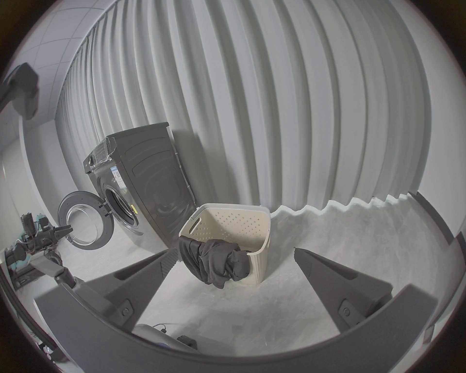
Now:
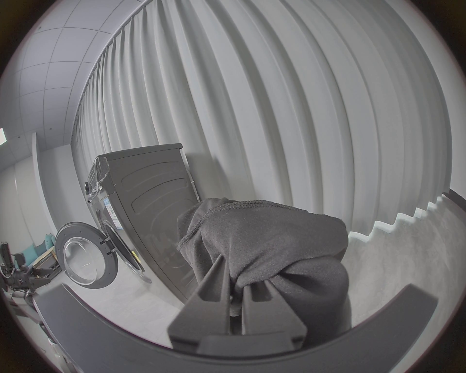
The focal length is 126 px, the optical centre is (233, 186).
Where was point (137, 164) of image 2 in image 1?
[136, 141]
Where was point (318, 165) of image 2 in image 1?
[278, 147]
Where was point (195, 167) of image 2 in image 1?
[179, 141]
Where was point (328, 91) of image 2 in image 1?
[295, 87]
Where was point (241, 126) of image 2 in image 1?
[219, 109]
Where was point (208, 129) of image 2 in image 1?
[191, 110]
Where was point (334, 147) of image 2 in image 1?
[293, 134]
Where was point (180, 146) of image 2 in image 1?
[167, 124]
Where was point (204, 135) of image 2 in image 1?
[187, 114]
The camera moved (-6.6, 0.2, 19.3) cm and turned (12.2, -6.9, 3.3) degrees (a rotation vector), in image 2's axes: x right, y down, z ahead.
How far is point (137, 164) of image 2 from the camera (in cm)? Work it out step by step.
Match in image 1: (136, 141)
Lens distortion: too large to triangulate
Estimated depth: about 38.6 cm
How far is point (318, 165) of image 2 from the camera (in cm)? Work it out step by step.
Match in image 1: (278, 147)
Lens distortion: too large to triangulate
Estimated depth: about 58.1 cm
